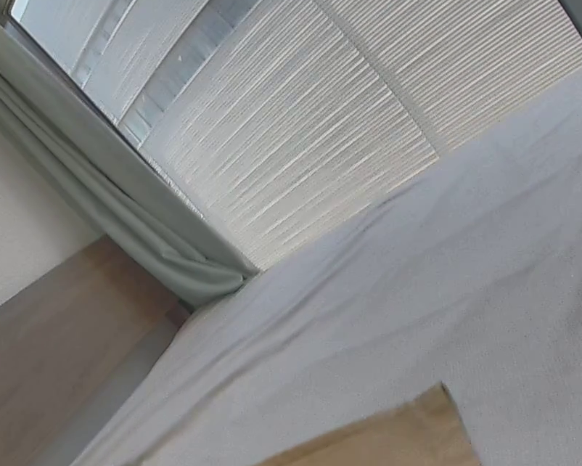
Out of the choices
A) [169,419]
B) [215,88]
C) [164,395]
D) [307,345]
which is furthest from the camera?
[215,88]

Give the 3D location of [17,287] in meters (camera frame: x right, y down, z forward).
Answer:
(-0.872, 0.142, 0.999)

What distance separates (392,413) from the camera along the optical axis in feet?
0.969

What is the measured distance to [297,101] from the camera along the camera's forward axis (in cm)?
115.9

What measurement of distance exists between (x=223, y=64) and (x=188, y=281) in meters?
0.729

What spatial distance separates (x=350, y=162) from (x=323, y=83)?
24.7cm

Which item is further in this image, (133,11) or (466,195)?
(133,11)

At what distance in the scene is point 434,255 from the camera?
20.55 inches

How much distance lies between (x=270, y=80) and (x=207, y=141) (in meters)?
0.290

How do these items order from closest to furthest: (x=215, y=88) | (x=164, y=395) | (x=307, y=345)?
(x=307, y=345)
(x=164, y=395)
(x=215, y=88)

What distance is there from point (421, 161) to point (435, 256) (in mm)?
690

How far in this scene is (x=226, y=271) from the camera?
1289mm

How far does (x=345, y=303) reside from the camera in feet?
1.912

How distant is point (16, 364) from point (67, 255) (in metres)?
0.482

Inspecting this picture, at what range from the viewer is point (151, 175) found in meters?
1.234

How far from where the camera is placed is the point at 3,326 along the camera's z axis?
87.2 centimetres

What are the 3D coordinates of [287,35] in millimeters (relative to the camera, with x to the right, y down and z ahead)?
(4, -591, 1099)

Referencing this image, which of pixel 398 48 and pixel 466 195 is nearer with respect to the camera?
pixel 466 195

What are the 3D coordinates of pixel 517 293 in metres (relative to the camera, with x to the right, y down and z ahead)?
(0.215, 0.048, 0.331)

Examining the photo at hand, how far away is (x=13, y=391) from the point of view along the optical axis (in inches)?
30.80

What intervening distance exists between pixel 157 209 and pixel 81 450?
2.693 feet

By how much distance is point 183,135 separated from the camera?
1.277m

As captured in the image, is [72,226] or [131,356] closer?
[131,356]
